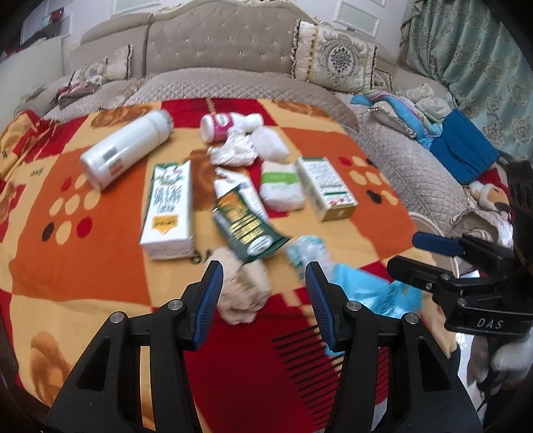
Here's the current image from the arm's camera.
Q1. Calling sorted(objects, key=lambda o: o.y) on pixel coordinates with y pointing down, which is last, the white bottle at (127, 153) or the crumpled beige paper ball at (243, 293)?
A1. The crumpled beige paper ball

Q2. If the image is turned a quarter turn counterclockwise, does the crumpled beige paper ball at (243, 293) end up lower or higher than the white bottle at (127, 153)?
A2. Higher

